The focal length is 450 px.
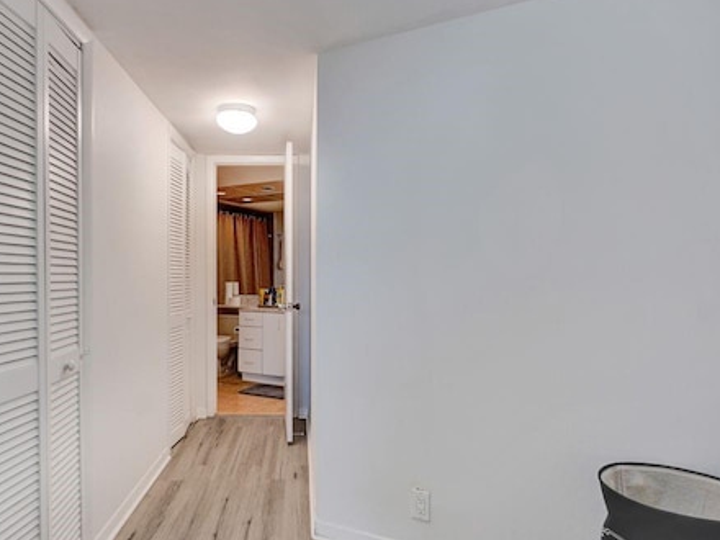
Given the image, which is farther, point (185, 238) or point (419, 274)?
point (185, 238)

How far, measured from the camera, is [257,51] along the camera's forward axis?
2.03 m

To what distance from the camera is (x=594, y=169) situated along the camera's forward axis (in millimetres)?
1659

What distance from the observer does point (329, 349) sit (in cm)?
203

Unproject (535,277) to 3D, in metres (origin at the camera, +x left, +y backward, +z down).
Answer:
(-0.64, -1.72, 0.03)

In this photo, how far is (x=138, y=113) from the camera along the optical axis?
234 centimetres

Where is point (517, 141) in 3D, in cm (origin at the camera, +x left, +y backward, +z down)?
(-58, -176, -48)

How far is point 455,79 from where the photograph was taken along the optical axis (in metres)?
1.86

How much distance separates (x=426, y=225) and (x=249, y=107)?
146cm

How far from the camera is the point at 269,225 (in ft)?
22.0

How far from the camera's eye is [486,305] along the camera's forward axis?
5.85 ft

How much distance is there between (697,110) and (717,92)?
2.6 inches

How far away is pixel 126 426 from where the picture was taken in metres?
2.11

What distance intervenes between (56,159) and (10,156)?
288 millimetres

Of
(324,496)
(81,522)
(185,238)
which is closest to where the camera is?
(81,522)

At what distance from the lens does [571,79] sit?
5.58ft

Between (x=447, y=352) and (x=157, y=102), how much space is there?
7.09 feet

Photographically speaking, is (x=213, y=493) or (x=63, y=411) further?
(x=213, y=493)

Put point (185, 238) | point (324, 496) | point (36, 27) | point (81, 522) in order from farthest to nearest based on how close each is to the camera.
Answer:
point (185, 238), point (324, 496), point (81, 522), point (36, 27)

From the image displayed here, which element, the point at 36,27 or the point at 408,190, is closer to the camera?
the point at 36,27

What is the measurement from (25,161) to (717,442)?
2358 mm

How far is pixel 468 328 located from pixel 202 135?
2453 millimetres

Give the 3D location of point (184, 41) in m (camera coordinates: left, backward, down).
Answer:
(0.77, -1.91, -0.99)
